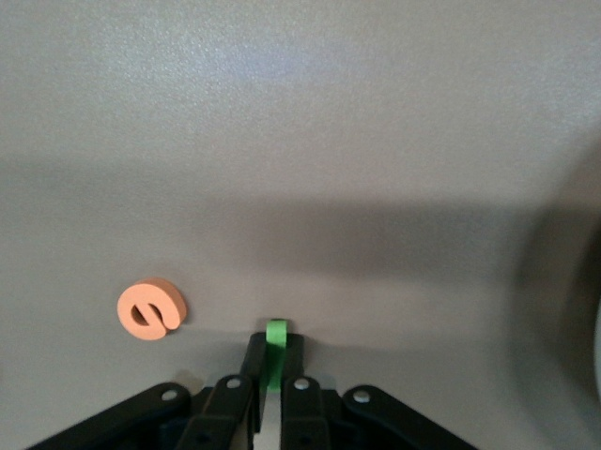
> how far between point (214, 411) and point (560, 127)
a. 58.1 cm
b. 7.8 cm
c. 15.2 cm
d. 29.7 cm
c
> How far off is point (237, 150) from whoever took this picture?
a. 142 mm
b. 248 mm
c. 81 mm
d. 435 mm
a
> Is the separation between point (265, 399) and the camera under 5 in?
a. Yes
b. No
b
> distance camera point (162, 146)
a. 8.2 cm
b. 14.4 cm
b
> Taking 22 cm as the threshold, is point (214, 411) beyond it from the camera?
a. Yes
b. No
b
